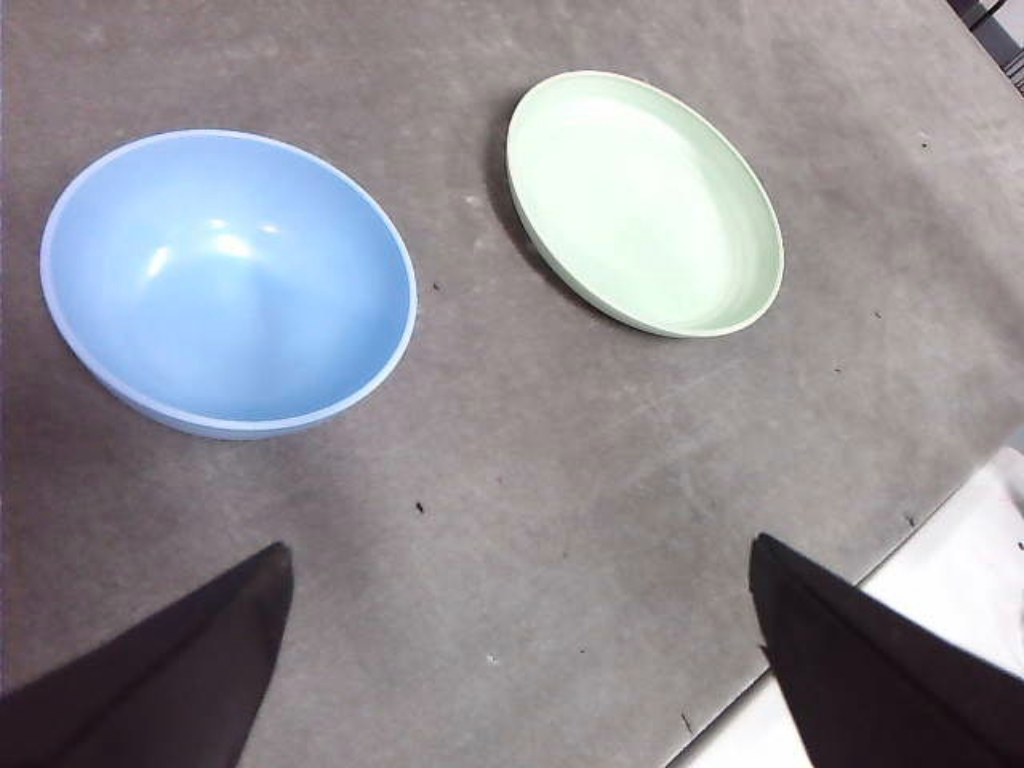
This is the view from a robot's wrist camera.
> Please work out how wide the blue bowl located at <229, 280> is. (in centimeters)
About 13.3 cm.
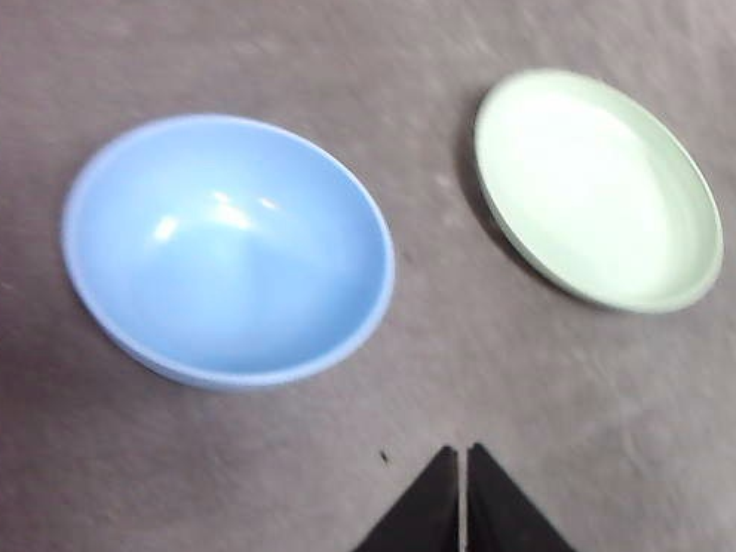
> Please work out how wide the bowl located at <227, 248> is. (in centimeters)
About 13.8 cm.
